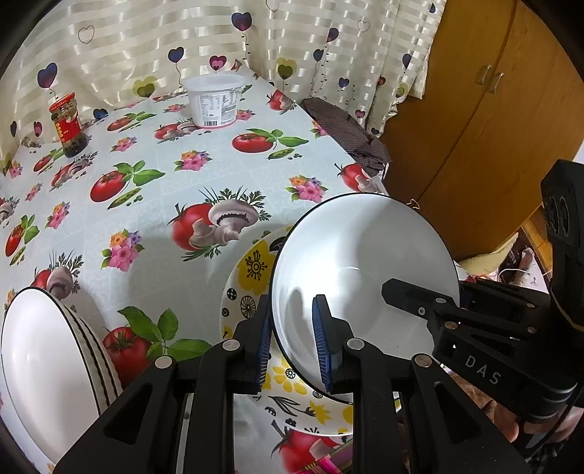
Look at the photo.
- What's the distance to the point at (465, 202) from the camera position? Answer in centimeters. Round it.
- 69 cm or so.
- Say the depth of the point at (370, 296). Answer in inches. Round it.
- Depth: 6 in.
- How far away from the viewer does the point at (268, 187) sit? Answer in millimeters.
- Around 289 mm.
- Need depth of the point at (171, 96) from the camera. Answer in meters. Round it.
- About 0.45 m.
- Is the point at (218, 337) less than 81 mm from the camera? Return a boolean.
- False
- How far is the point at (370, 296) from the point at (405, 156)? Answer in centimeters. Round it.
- Approximately 94 cm.
